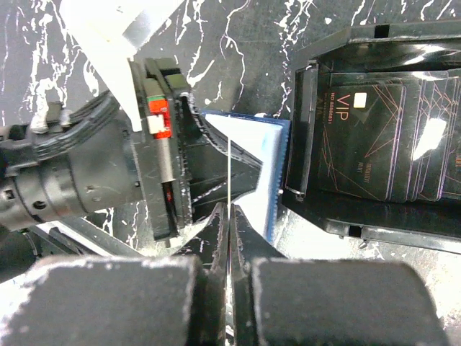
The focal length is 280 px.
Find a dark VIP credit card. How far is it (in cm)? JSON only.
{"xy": [362, 115], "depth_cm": 21.5}
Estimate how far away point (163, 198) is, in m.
0.156
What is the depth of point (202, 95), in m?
0.280
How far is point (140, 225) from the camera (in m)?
0.335
